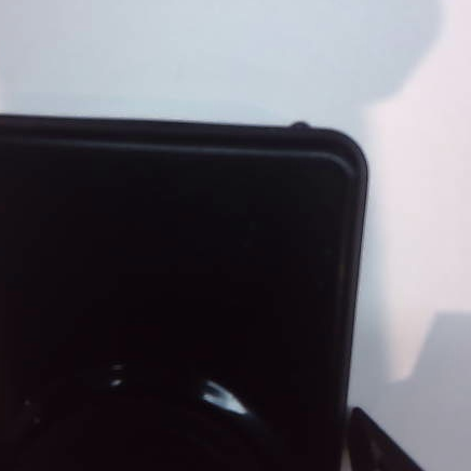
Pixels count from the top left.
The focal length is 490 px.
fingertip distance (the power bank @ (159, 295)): 0.030 m.
